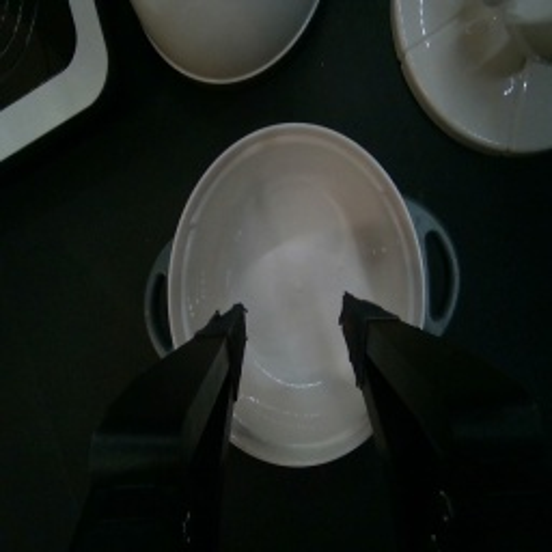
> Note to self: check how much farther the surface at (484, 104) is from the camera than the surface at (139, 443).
136 mm
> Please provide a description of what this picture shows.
The picture shows the two dark jaws of a gripper above a pale oval pot with two grey handles on a dark surface, with parts of other pale objects along the upper edge.
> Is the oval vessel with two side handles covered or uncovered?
The oval vessel is uncovered.
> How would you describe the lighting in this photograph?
The lighting is dim, leaving much of the scene in shadow.
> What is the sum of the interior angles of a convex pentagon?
540 degrees
